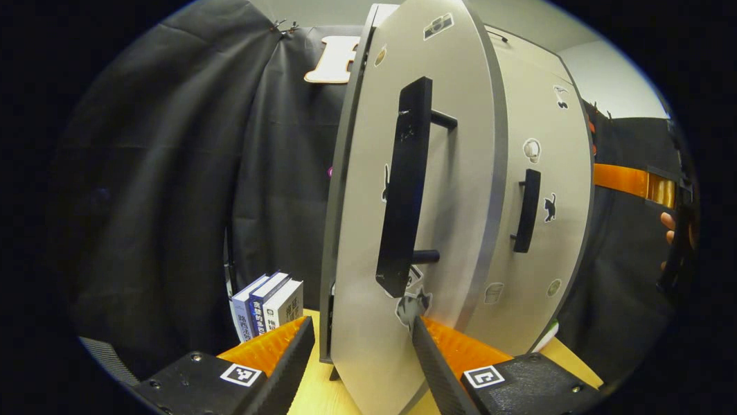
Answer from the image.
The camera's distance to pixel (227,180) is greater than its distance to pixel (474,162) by 45.8 cm.
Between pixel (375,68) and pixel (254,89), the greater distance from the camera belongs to pixel (254,89).
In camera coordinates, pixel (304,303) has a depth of 71.0 cm.
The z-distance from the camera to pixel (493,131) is 9.8 cm.
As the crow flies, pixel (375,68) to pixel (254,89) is 55.8 cm.
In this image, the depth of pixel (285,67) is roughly 64.2 cm.
